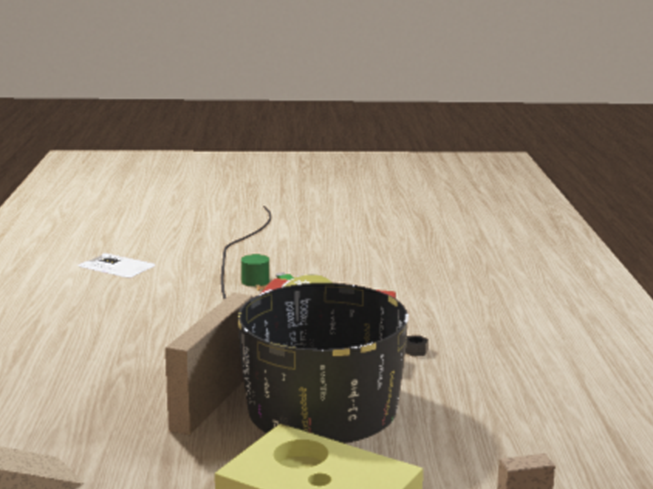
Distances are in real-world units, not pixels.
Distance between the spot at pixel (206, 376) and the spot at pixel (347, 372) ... 147 mm
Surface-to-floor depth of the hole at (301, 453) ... 17 mm
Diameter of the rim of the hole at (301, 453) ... 48 mm
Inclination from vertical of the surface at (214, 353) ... 0°
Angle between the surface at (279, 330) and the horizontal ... 86°
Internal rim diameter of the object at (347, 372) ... 158 mm
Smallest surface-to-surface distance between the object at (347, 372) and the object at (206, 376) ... 16 mm
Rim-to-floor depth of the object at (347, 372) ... 97 mm
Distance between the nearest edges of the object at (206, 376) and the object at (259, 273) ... 227 mm
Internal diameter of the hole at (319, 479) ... 20 mm
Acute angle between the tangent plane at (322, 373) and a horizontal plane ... 87°
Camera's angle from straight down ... 70°
